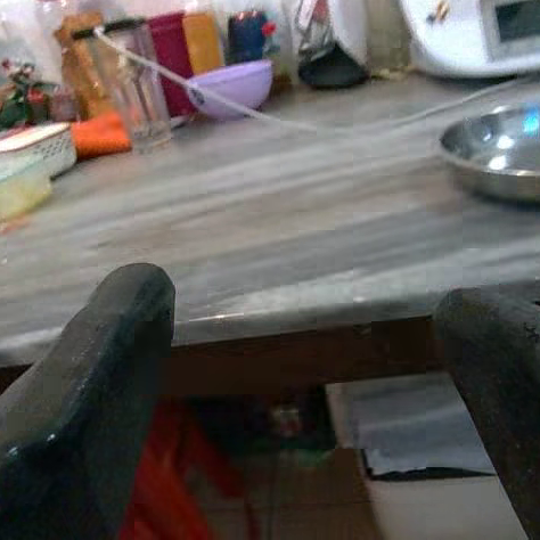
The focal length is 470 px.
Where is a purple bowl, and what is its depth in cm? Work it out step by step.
Location: (243, 83)
Edge pixels: (193, 102), (271, 82)
Size in the image = √((271 - 193)² + (102 - 82)²) = 81 px
Physical size ≈ 12.4 cm
Distance from the camera = focal length × physical size / size in the image = 470 × 12.4 / 81 = 72.0 cm
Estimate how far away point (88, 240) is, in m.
0.403
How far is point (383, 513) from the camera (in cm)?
78.9
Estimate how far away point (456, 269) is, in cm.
25.1
